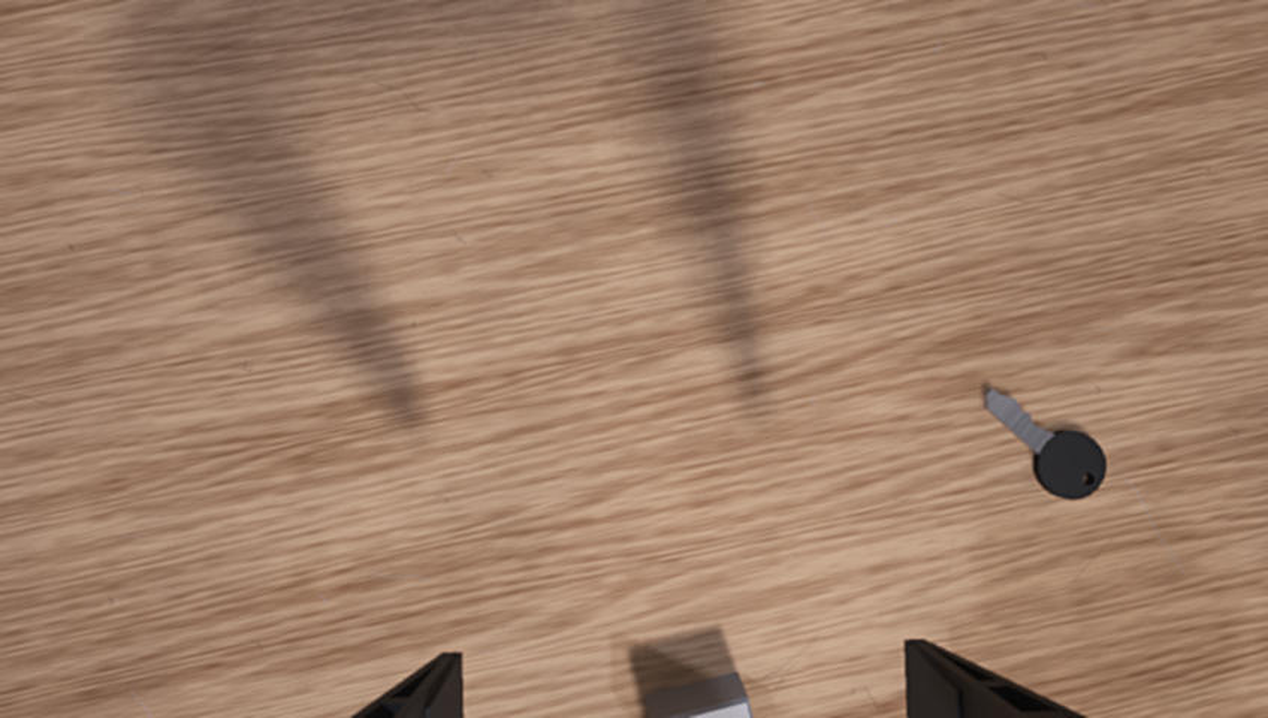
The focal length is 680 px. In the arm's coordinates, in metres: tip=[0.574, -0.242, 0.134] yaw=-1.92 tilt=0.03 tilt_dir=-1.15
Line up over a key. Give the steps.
Key: at (1053, 450)
Where the gripper would land: (662, 588)
Error right in the image ~ 0.121 m
Error up in the image ~ 0.039 m
Image right, in the arm's axes = (cos(yaw), sin(yaw)) = (cos(-1.92), sin(-1.92)) = (-0.342, -0.940)
Image up, in the arm's axes = (-sin(yaw), cos(yaw)) = (0.940, -0.342)
Move = error right * image right + error up * image up = 0.121 * (-0.342, -0.940) + 0.039 * (0.940, -0.342) = (-0.005, -0.127) m
Target = tip + move = (0.574, -0.242) + (-0.005, -0.127) = (0.569, -0.369) m
Distance to move = sqrt((-0.005)**2 + (-0.127)**2) = 0.127 m
Lined up before moving (within 0.02 m)? 0.127 >= 0.02, so no
